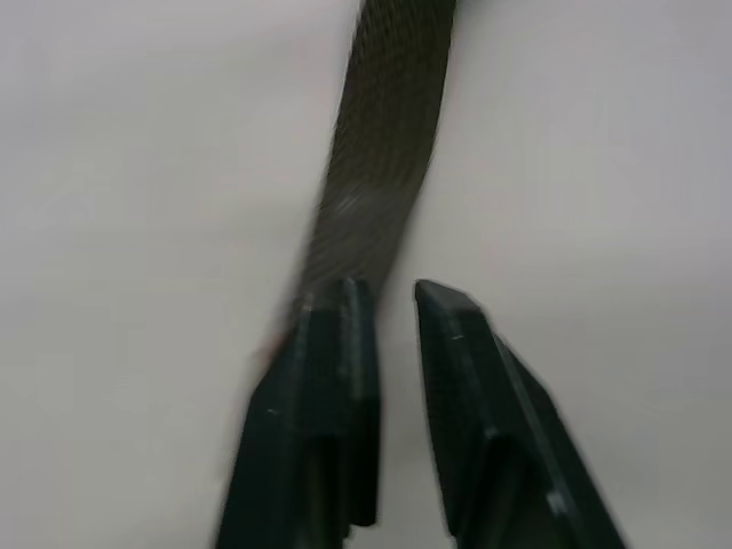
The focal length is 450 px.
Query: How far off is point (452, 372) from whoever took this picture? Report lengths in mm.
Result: The camera sees point (452, 372) at a depth of 69 mm.
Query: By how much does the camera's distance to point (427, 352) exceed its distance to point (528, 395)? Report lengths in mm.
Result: The depth of point (427, 352) minus the depth of point (528, 395) comes out to 21 mm.
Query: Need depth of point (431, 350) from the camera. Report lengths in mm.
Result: Point (431, 350) appears at a camera distance of 80 mm.
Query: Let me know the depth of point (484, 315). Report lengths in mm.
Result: The photo places point (484, 315) at a depth of 75 mm.
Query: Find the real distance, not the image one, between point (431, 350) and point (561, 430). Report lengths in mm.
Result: distance from point (431, 350) to point (561, 430) is roughly 26 mm
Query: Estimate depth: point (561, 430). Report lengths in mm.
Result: Looking through the camera, point (561, 430) is about 61 mm away.
